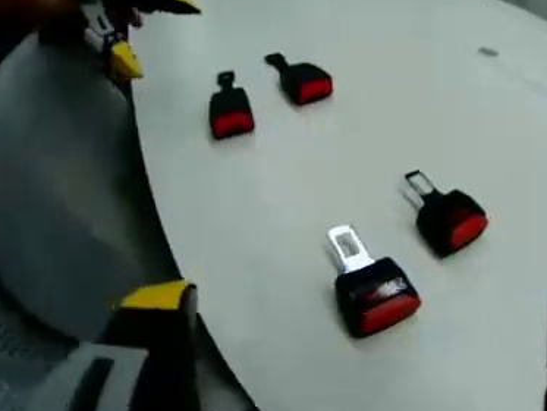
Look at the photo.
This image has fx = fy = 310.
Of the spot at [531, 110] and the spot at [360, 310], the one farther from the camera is the spot at [531, 110].
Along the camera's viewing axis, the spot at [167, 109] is 16 in out.
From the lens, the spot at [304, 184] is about 11 in away.
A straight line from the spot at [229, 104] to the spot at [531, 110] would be 16 in long.
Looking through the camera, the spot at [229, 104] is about 13 in away.
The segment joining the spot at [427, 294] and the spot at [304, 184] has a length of 6 in.
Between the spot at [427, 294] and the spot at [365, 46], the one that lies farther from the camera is the spot at [365, 46].
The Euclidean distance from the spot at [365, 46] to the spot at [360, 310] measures 18 in.
